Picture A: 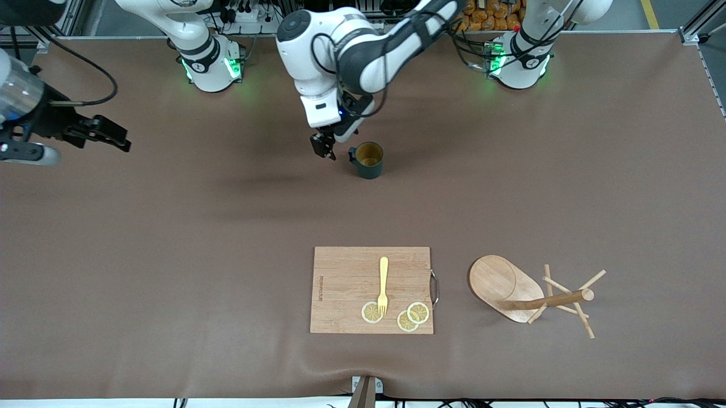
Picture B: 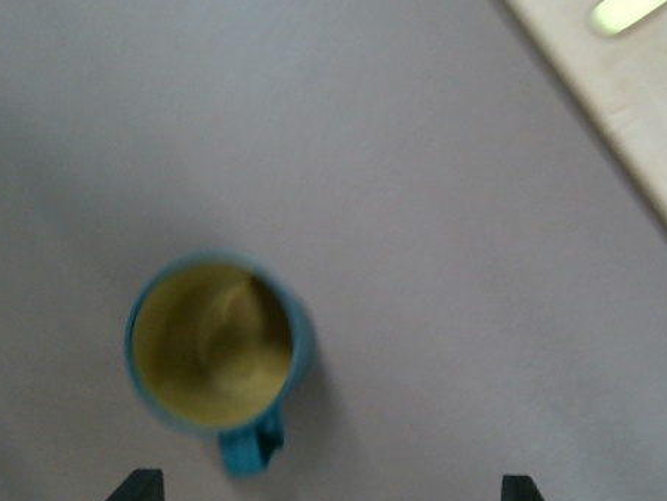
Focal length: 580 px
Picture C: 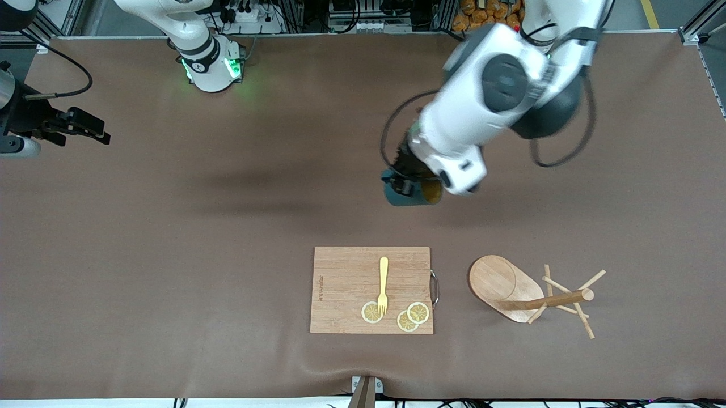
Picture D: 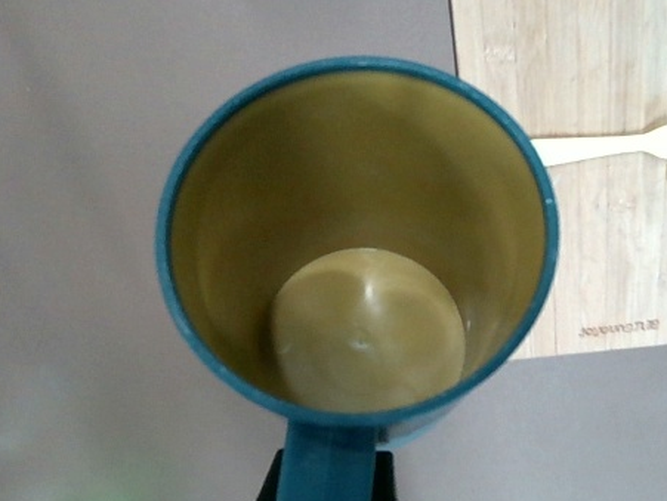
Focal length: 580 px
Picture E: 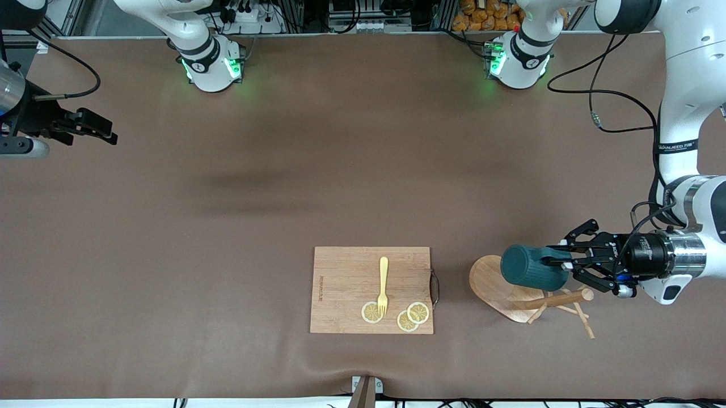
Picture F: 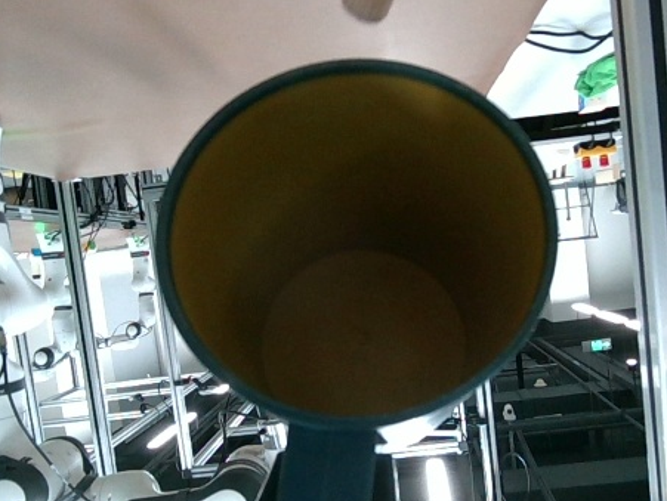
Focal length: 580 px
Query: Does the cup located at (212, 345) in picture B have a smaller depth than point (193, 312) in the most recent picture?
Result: no
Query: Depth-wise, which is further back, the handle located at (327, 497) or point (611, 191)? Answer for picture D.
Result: point (611, 191)
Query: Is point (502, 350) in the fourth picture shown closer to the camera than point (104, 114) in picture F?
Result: yes
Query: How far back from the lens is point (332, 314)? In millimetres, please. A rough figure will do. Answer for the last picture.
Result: 195
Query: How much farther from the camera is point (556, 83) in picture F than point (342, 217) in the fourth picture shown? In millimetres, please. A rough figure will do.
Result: 1117
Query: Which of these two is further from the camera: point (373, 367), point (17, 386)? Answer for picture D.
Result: point (17, 386)
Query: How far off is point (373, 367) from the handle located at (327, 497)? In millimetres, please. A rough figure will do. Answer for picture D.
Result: 79
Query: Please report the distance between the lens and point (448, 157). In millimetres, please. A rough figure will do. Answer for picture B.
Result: 367
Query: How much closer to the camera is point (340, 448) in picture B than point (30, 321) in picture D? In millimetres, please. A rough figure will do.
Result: 256
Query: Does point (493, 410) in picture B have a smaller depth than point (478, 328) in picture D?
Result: no
